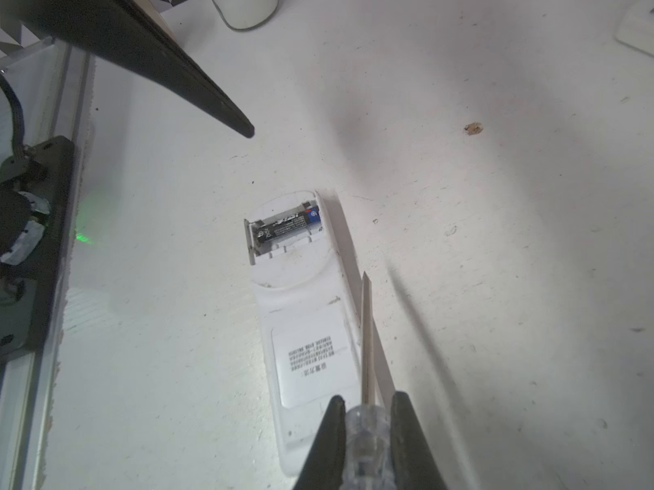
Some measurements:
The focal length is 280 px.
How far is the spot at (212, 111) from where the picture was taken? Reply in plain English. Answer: The camera is 115 millimetres from the spot at (212, 111).
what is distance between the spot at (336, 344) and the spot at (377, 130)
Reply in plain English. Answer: That's roughly 149 millimetres.
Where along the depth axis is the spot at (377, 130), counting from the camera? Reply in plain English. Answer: Around 206 millimetres.
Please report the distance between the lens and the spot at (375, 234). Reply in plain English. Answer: It's roughly 171 millimetres from the lens.
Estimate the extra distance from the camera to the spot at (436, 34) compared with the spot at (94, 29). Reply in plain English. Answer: Close to 146 millimetres.
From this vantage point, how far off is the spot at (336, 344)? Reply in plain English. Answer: Maybe 135 millimetres.
